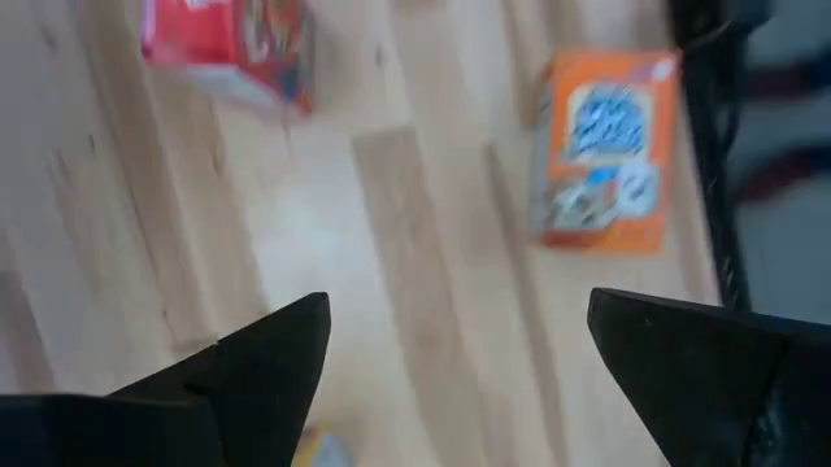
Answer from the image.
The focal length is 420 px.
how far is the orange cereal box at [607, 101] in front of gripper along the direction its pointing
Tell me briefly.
Around 165 mm forward.
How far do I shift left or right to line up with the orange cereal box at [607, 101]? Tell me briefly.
101 mm to the right or so.
